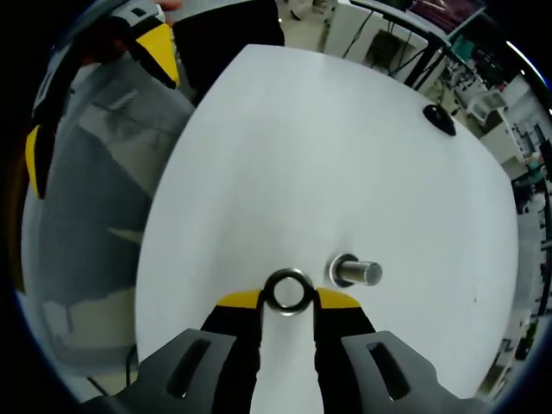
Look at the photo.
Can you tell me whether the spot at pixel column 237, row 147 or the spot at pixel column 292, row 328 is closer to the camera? spot at pixel column 292, row 328
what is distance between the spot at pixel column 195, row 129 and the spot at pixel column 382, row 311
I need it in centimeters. 33.8
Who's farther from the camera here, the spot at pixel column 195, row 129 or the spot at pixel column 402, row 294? spot at pixel column 195, row 129
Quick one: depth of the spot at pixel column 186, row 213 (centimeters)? 18.7
